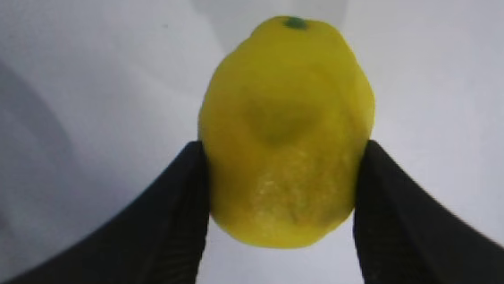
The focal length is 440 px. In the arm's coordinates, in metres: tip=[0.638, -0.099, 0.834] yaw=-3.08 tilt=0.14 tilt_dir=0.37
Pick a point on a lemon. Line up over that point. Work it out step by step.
Lemon: pixel (284, 135)
Spot straight below the gripper: (280, 171)
Error right in the image ≈ 0.003 m
Error up in the image ≈ 0.020 m
Image right, in the arm's axes = (cos(yaw), sin(yaw)) = (cos(-3.08), sin(-3.08)) = (-0.998, -0.062)
Image up, in the arm's axes = (-sin(yaw), cos(yaw)) = (0.062, -0.998)
Move = error right × image right + error up × image up = 0.003 × (-0.998, -0.062) + 0.020 × (0.062, -0.998) = (-0.002, -0.020) m
New position = tip + move = (0.638, -0.099) + (-0.002, -0.020) = (0.636, -0.119) m
Length of the move = √((-0.002)² + (-0.020)²) = 0.02010 m
Already lined up (within 0.02 m)? 0.02010 ≥ 0.02, so no
